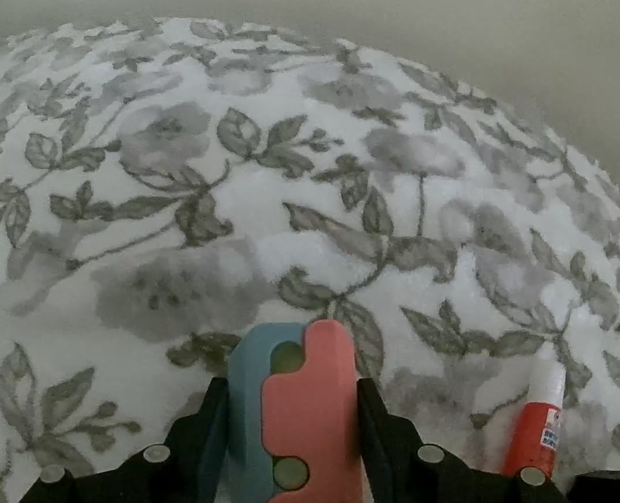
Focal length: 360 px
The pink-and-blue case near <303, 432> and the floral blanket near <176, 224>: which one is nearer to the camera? The pink-and-blue case
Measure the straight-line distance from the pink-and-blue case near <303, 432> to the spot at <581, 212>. 0.259 m
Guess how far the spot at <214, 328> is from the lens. 0.139 m
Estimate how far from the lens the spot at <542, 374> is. 0.133 m
